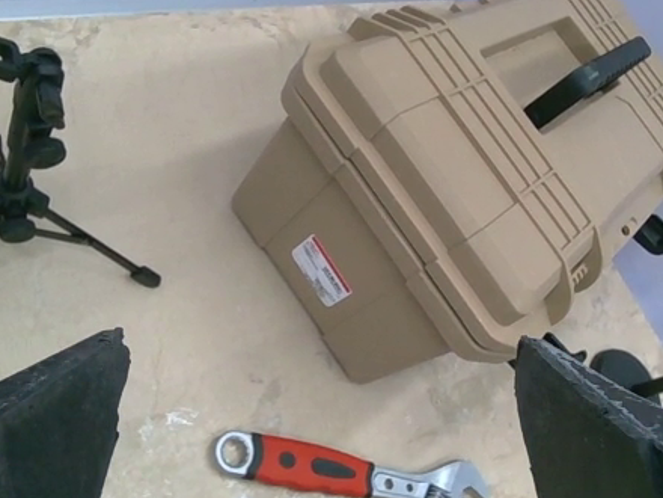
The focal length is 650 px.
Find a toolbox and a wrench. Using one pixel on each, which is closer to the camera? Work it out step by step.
Toolbox: pixel (481, 150), depth ≈ 43.4 cm
Wrench: pixel (282, 462), depth ≈ 49.1 cm
Depths: 43.4 < 49.1
Closer to the camera: toolbox
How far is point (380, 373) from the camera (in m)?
0.521
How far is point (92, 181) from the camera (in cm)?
51.2
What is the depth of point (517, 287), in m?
0.400
